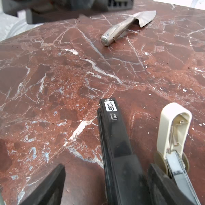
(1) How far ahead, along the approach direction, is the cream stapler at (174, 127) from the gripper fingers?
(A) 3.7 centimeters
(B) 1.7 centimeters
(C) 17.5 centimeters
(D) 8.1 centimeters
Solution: (A) 3.7 centimeters
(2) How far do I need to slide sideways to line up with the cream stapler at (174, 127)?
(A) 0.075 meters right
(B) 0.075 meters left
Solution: (A) 0.075 meters right
